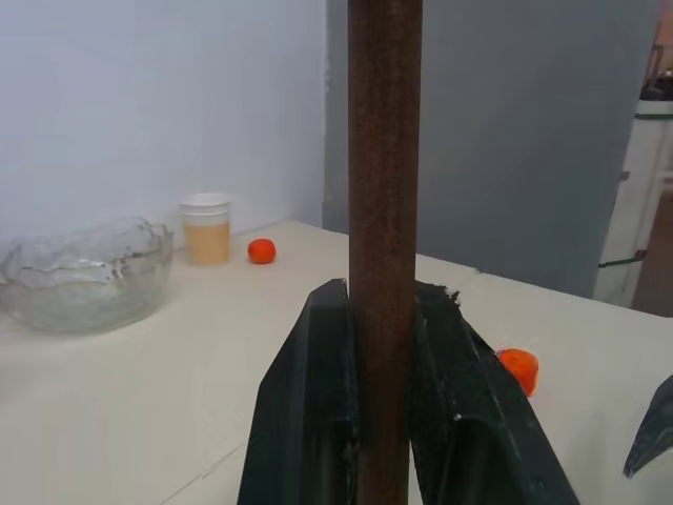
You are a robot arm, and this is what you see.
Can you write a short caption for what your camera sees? A dark gripper and an upright brown rod in front of a pale tabletop with a few objects on it.
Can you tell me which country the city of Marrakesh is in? Marrakesh is in Morocco.
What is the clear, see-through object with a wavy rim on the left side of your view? A glass bowl
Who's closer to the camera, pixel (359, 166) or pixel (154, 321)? pixel (359, 166)
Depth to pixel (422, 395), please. approx. 6.9 centimeters
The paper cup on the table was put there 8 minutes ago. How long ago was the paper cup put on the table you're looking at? The paper cup was put there 8 minutes ago.
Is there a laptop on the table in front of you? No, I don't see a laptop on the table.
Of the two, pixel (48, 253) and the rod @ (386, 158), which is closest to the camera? the rod @ (386, 158)
